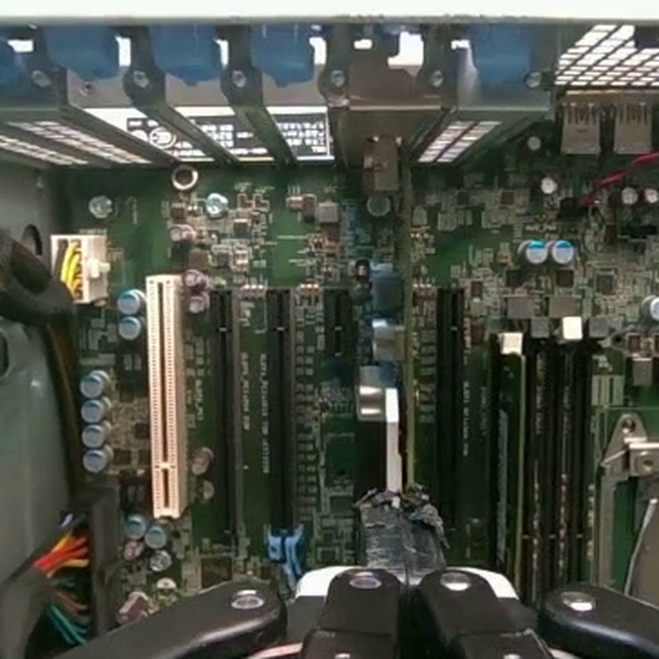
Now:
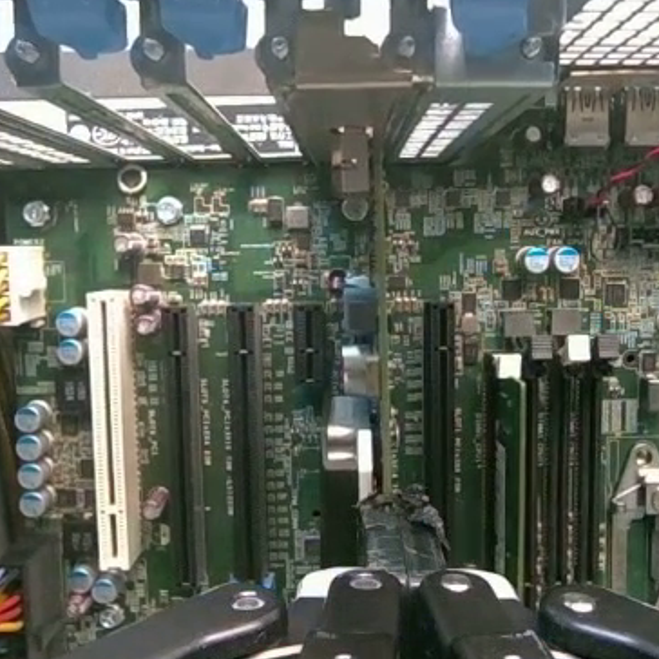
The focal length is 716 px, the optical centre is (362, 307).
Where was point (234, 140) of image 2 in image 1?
[279, 145]
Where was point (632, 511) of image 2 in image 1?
[618, 474]
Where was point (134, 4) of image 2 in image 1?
[225, 43]
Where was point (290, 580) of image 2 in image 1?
[317, 533]
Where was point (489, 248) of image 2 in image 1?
[495, 242]
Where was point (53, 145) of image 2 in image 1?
[129, 149]
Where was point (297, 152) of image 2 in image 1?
[329, 156]
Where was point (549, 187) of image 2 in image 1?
[548, 189]
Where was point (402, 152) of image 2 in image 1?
[421, 158]
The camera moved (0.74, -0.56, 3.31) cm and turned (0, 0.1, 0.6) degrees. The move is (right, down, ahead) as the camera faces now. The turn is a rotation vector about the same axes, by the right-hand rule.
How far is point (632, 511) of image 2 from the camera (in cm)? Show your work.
In image 1: (618, 474)
Lens distortion: small
With the camera's turn undone = (618, 474) rotated by (0, -0.1, -0.6) degrees = (618, 471)
Shift in y = 471 - 511 = -40 px
Pixels from centre = 471 - 307 = 164 px
Depth = (focal length * move down - pixels from centre * move ahead) / shift = (716 * (-0.56) - 164 * 3.31) / (-40) = (-400.96 - 542.84) / (-40) = -943.8 / (-40) = 23.6 cm
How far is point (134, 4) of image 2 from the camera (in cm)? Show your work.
In image 1: (225, 43)
Lens distortion: small
With the camera's turn undone = (225, 43) rotated by (0, -0.1, -0.6) degrees = (221, 44)
Shift in x = 221 - 134 = 87 px
Pixels from centre = 221 - 362 = -141 px
Depth = (focal length * move right - pixels from centre * move ahead) / shift = (716 * 0.74 - (-141) * 3.31) / 87 = (529.84 - (-466.71)) / 87 = 996.55 / 87 = 11.5 cm
